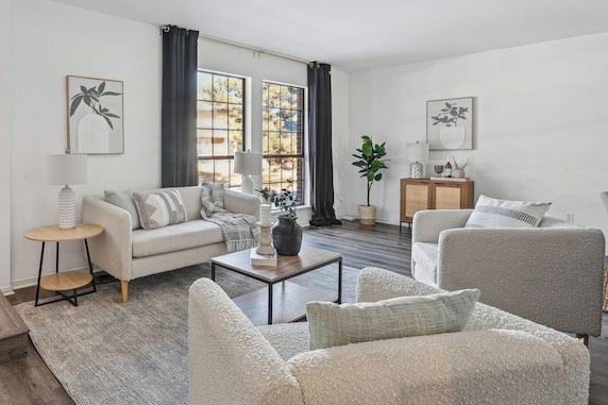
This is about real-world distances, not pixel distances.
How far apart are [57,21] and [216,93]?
183cm

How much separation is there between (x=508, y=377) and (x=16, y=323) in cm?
267

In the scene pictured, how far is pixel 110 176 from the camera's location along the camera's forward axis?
415cm

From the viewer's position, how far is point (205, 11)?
13.1 feet

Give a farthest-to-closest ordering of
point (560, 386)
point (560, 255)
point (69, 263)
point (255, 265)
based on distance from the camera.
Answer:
point (69, 263) → point (255, 265) → point (560, 255) → point (560, 386)

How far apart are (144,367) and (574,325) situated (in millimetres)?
2360

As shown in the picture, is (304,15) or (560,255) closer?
(560,255)

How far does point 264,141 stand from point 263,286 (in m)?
2.73

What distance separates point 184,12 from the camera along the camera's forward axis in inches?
158

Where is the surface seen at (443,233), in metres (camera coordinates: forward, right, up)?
(2.37, 0.79, -0.18)

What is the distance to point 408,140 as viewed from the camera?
639cm

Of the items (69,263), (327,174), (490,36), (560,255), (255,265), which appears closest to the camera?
(560,255)

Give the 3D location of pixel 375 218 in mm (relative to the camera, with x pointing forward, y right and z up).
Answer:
(6855, 1180, -262)

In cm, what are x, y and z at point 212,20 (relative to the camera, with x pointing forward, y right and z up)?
(428, -94, 186)

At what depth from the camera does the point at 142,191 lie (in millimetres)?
4028

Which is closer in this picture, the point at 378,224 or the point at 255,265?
the point at 255,265

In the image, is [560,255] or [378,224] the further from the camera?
[378,224]

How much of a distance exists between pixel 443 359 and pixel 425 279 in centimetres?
197

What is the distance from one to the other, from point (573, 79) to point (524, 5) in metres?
1.62

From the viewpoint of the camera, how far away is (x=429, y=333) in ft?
3.55

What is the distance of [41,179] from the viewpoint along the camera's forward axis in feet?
12.2

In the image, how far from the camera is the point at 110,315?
2.98 m

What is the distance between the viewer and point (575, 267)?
2221 mm
